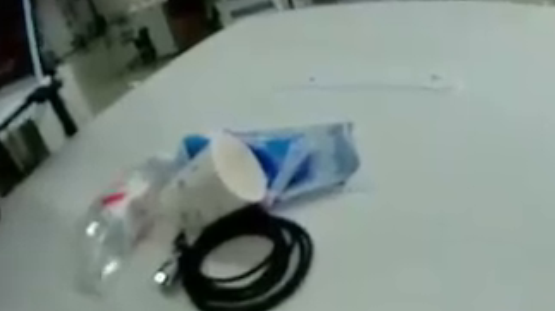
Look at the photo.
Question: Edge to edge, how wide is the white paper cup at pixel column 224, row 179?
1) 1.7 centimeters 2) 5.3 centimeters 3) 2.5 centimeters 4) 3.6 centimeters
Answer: 2

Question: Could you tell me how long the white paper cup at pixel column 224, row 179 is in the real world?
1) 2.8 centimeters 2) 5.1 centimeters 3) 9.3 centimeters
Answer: 3

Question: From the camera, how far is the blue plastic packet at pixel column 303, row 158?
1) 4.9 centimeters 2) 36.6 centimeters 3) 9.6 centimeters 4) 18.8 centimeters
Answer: 2

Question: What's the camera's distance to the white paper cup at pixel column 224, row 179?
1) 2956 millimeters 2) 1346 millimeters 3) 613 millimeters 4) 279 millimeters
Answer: 4

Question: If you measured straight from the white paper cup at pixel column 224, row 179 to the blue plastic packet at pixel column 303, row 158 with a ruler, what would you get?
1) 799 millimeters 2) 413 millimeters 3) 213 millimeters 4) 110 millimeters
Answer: 4

